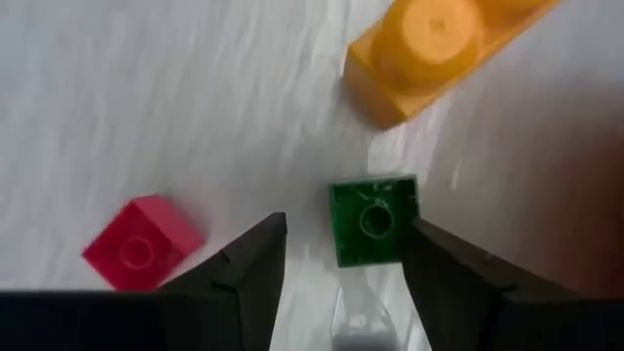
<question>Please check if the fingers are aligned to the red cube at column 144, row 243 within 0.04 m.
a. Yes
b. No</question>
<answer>b.</answer>
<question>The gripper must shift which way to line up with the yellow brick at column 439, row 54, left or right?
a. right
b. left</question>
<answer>a.</answer>
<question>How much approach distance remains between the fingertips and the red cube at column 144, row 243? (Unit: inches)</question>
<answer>0.4 in</answer>
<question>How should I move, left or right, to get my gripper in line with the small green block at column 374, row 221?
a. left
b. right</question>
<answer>b.</answer>
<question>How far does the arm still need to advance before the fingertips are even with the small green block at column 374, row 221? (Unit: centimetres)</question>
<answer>1.2 cm</answer>
